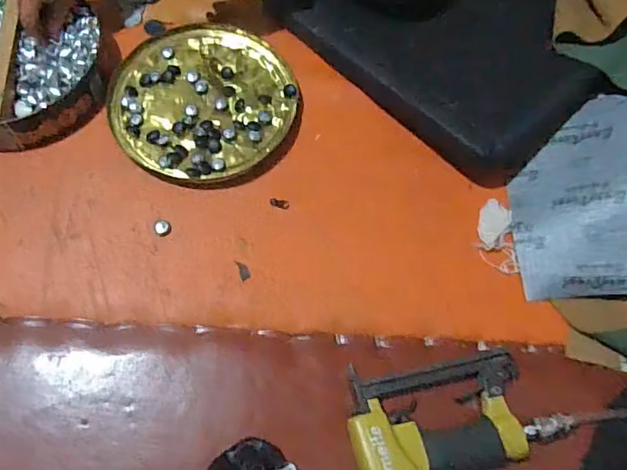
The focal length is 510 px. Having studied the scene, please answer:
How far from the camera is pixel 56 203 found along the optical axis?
2.021 feet

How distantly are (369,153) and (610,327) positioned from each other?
33.1 centimetres

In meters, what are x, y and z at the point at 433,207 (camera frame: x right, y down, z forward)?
(0.150, -0.040, 0.697)

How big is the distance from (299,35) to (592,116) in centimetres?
39.7

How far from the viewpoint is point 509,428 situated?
0.58m

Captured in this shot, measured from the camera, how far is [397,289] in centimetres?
66.1

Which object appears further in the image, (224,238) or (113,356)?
(224,238)

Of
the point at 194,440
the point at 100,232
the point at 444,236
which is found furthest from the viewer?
the point at 444,236

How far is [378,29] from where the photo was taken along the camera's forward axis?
2.439 ft

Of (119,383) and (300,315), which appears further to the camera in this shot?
(300,315)

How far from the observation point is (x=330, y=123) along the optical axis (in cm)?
70.8

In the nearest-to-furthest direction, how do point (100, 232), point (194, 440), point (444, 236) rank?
point (194, 440)
point (100, 232)
point (444, 236)

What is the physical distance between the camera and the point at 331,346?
0.62 m

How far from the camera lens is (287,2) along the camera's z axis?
0.76 meters

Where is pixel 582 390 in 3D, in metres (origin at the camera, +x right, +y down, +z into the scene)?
(0.282, 0.163, 0.635)

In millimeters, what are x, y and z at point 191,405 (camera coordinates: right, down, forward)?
(-135, 183, 561)

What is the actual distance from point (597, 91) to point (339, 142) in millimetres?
329

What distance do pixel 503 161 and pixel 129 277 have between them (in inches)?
19.70

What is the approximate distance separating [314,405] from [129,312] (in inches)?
9.27

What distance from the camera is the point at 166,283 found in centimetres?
60.4

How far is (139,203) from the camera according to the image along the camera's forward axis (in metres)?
0.63

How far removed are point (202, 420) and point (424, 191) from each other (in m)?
0.39

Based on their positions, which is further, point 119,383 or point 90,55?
point 90,55
